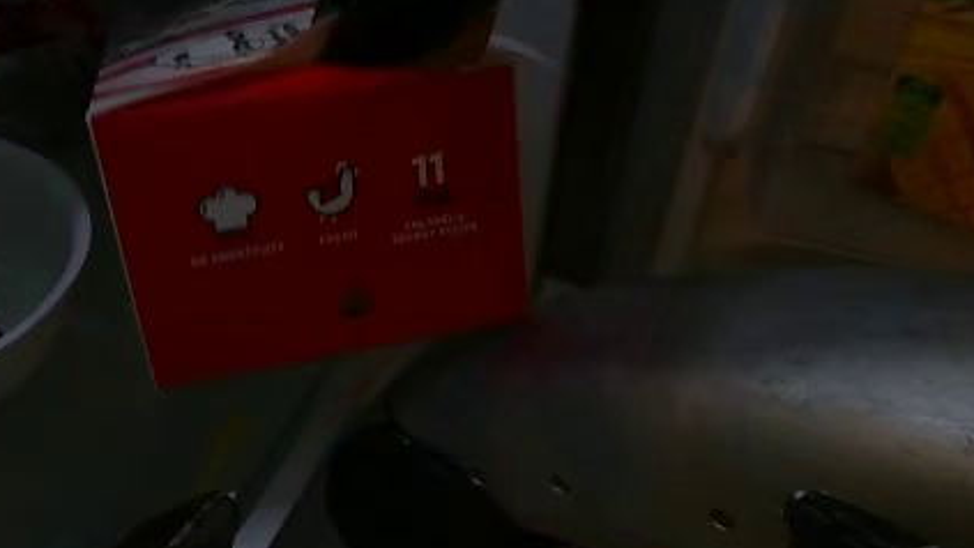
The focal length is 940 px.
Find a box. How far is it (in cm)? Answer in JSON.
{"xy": [314, 210], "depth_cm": 22.1}
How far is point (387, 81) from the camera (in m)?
0.207
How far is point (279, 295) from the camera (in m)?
0.232
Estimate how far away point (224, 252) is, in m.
0.222
